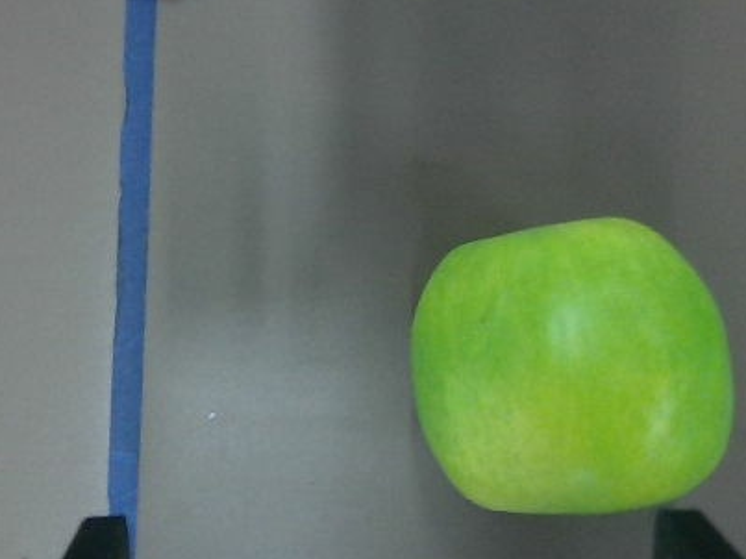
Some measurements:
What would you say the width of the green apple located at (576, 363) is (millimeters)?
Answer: 78 mm.
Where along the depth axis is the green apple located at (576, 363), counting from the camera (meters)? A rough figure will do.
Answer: 0.20 m.
